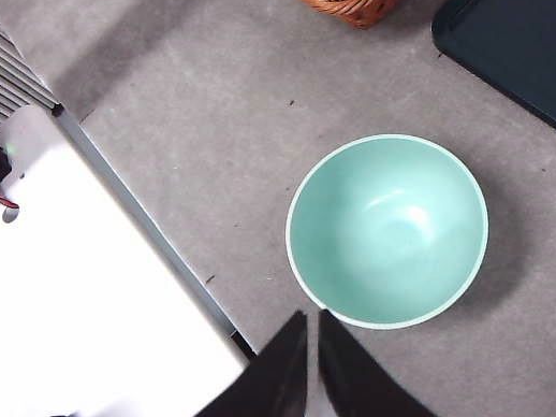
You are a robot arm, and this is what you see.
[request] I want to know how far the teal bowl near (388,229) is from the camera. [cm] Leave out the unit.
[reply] 33.8
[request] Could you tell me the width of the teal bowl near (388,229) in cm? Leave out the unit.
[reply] 11.8
